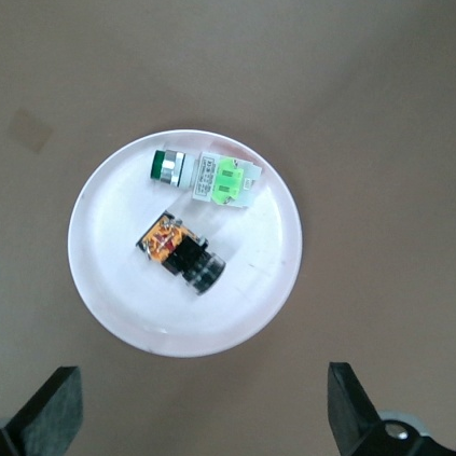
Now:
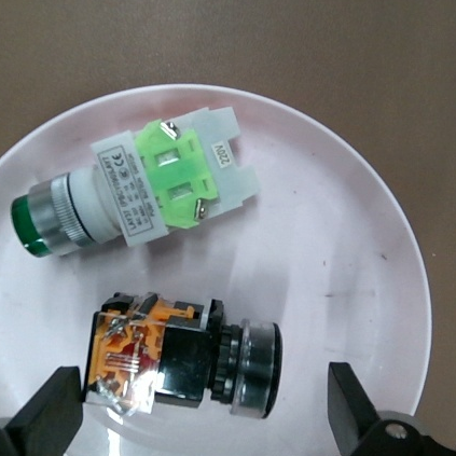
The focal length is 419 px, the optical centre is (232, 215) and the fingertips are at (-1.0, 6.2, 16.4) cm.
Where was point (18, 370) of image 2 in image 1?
[103, 217]
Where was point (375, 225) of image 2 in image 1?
[288, 248]
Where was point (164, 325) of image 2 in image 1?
[184, 235]
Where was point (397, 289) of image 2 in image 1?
[280, 279]
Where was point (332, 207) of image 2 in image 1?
[275, 230]
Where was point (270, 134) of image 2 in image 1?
[269, 186]
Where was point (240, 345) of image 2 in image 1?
[207, 262]
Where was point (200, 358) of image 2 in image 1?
[189, 257]
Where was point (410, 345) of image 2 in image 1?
[271, 305]
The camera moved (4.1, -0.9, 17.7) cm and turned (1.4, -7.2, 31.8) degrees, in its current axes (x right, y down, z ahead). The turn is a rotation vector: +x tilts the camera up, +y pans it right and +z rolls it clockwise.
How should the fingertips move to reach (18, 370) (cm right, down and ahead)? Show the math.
Same point in image 1: (103, 217)
Lens distortion: small
Without the rotation = (103, 217) rotated by (-1.4, 7.2, -31.8) degrees = (178, 278)
Shift in x = 178 − 18 = 160 px
Pixels from centre = 178 − 232 = -54 px
Depth = (focal length × move right − pixels from centre × move ahead) / shift = (419 × 4.1 − (-54) × 17.7) / 160 = (1717.9 − (-955.8)) / 160 = 2673.7 / 160 = 16.7 cm
Right of the camera = (x − centre x) × depth / focal length = (18 − 232) × 16.7 / 419 = -8.5 cm
Down from the camera = (y − centre y) × depth / focal length = (370 − 215) × 16.7 / 419 = 6.2 cm
From the fingertips = (right, down, depth) − fingertips = (-8.5, 6.2, 16.7) − (-1.0, 6.2, 16.4) = (-7.5, 0.0, 0.3) cm
Would closing now pinch that exact spot? no
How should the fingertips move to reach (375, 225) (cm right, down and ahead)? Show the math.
Same point in image 1: (288, 248)
Lens distortion: small
Without the rotation = (288, 248) rotated by (-1.4, 7.2, -31.8) degrees = (352, 209)
Shift in x = 352 − 375 = -23 px
Pixels from centre = 352 − 232 = 120 px
Depth = (focal length × move right − pixels from centre × move ahead) / shift = (419 × 4.1 − 120 × 17.7) / (-23) = (1717.9 − 2124) / (-23) = -406.1 / (-23) = 17.7 cm
Right of the camera = (x − centre x) × depth / focal length = (375 − 232) × 17.7 / 419 = 6.0 cm
Down from the camera = (y − centre y) × depth / focal length = (225 − 215) × 17.7 / 419 = 0.4 cm
From the fingertips = (right, down, depth) − fingertips = (6.0, 0.4, 17.7) − (-1.0, 6.2, 16.4) = (7.0, -5.8, 1.3) cm
Would closing now pinch that exact spot? no
